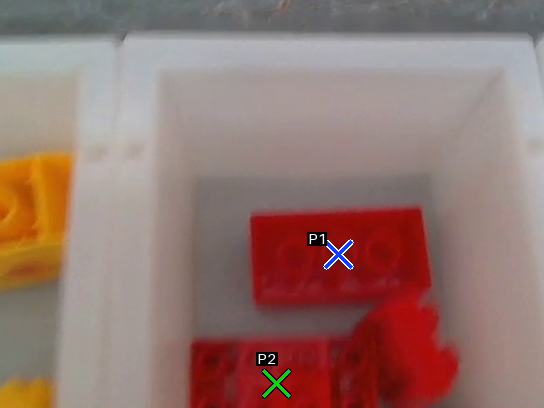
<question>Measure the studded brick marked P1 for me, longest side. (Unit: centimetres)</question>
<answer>6.4 cm</answer>
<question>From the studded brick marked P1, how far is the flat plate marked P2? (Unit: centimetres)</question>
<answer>5.0 cm</answer>
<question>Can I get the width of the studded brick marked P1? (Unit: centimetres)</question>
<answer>3.5 cm</answer>
